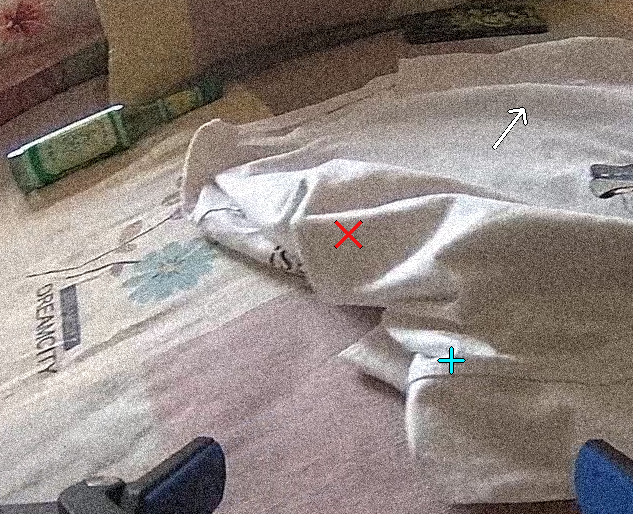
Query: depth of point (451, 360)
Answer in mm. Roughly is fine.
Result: 249 millimetres
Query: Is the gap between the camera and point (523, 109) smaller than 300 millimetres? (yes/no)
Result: no
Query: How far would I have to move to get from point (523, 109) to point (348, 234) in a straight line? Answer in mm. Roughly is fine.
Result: 238 millimetres
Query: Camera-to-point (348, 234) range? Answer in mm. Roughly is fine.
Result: 312 millimetres
